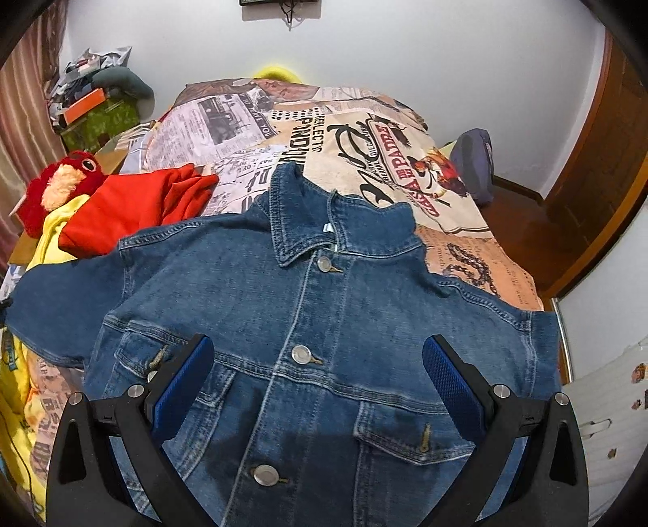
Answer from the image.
> Based on this photo, what's the distance between the newspaper-print bedspread @ (365, 142) and the blue denim jacket @ (308, 324) (cm)?
40.4
> Which has the lower depth value, the surface at (263, 397) or the red folded garment @ (138, 207)?
surface at (263, 397)
> From the camera's viewpoint, is the blue denim jacket @ (308, 324) closer in than the surface at (391, 423)? True or false?
False.
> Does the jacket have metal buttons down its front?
Yes, there are round metal buttons down the front.
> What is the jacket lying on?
It is lying on what looks like a bed covered with a newspaper-style printed cloth.
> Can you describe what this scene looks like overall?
A blue denim jacket is spread out in front of a black two-jawed gripper. Red and yellow fabric and a red plush toy lie to its left, and a pale wall and a brown door are in the background.
> Tell me how far into the scene the newspaper-print bedspread @ (365, 142) sits, measured from the camera. [cm]
45.4
